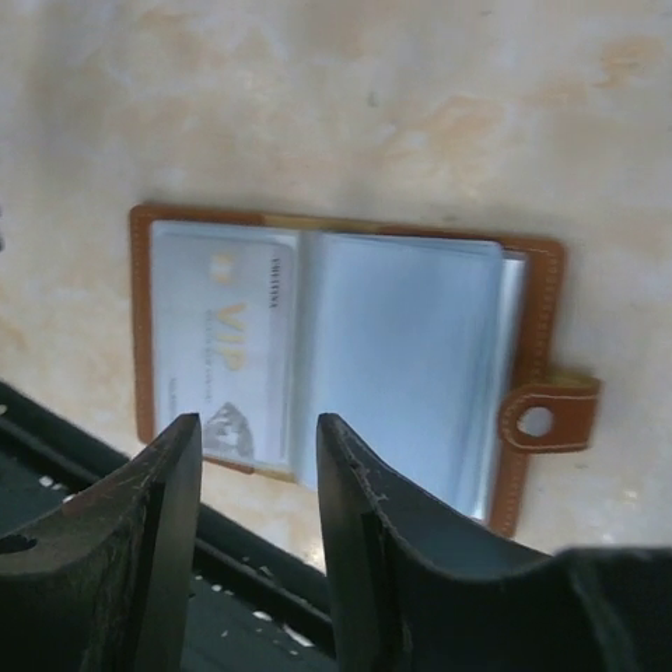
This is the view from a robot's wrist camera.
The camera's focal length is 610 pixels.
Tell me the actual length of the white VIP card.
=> In the real world, the longest dimension of the white VIP card is about 9.4cm.
